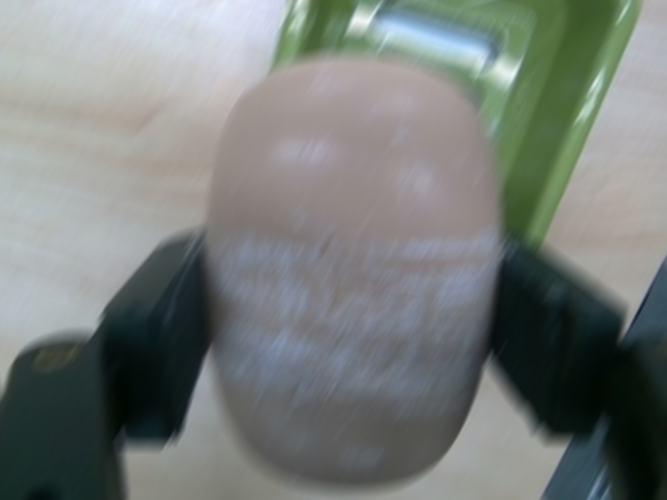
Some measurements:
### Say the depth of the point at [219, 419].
Around 7.8 inches

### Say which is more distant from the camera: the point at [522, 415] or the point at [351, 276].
The point at [522, 415]

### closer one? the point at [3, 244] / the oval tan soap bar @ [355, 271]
The oval tan soap bar @ [355, 271]

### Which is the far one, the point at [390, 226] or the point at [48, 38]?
The point at [48, 38]

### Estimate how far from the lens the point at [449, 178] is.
Around 2.9 inches

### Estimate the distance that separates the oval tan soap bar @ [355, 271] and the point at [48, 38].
Around 6.0 inches

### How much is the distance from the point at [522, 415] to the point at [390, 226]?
Around 6.3 inches

